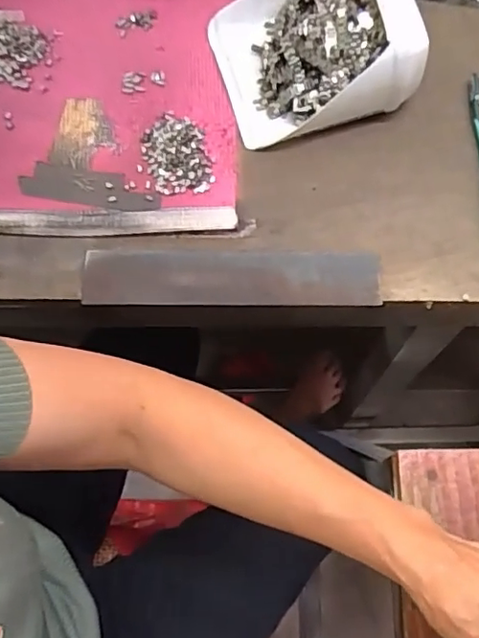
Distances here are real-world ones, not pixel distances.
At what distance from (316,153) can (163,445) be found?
0.304 meters

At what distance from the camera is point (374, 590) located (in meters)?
1.015

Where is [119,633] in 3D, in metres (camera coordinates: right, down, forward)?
(-0.103, 0.278, 0.504)

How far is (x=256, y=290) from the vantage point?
1.547 ft

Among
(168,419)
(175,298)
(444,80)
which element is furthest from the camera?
(444,80)

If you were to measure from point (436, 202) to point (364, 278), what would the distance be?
0.343ft

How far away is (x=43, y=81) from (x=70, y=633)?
0.479 metres

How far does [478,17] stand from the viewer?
1.869ft

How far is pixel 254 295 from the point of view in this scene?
470mm

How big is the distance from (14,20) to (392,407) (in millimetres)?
796

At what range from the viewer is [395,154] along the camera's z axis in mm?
517

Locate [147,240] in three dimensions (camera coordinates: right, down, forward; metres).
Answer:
(-0.077, -0.067, 0.500)

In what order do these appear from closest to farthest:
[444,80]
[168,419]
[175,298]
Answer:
[168,419] → [175,298] → [444,80]

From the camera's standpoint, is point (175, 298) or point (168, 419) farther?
point (175, 298)

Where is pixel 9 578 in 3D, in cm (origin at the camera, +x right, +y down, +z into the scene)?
(-11.8, 13.5, 30.4)

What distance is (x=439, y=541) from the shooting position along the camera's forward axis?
328 millimetres

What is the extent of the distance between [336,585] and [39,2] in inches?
37.93

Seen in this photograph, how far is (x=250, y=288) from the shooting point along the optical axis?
471 millimetres

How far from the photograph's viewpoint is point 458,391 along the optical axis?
0.996 metres

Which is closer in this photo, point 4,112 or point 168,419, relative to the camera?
point 168,419

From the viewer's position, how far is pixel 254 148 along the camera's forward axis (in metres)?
0.526

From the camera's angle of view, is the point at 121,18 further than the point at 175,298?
Yes

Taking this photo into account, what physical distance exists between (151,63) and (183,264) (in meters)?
0.208
